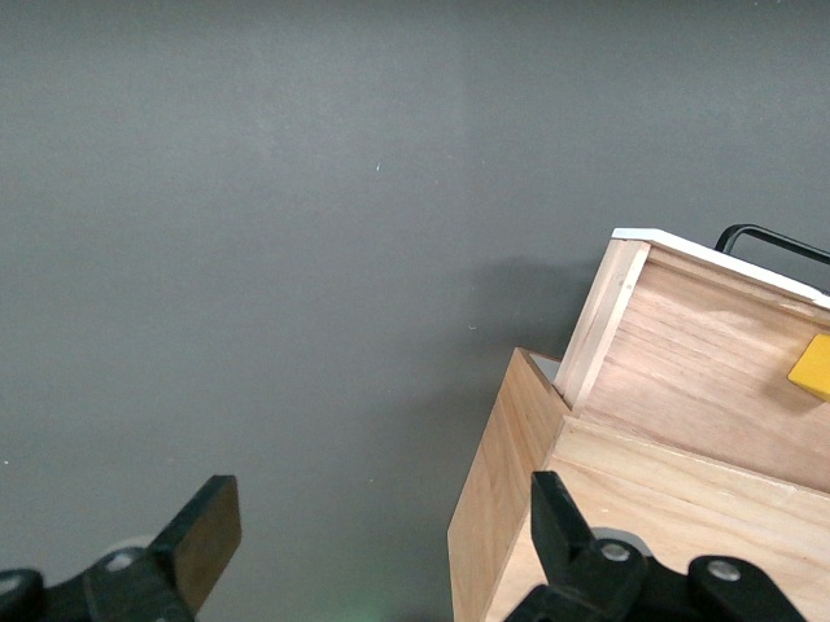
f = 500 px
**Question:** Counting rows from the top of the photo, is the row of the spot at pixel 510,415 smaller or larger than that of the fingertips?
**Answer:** smaller

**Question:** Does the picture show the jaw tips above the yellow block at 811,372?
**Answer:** no

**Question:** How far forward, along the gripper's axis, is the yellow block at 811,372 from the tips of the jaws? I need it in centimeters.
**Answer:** 26.3

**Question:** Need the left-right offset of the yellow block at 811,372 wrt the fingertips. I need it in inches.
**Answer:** right: 13.6

